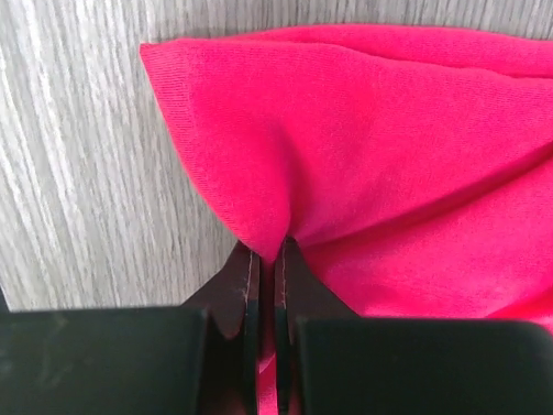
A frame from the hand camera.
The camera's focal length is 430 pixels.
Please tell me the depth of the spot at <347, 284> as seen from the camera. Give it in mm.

148 millimetres

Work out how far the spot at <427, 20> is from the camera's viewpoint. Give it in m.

0.126 metres

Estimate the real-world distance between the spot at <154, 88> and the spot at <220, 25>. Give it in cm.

2.6 centimetres

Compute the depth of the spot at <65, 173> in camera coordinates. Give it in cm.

13.6 centimetres

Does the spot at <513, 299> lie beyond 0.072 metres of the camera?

yes

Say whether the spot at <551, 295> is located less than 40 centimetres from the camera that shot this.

yes

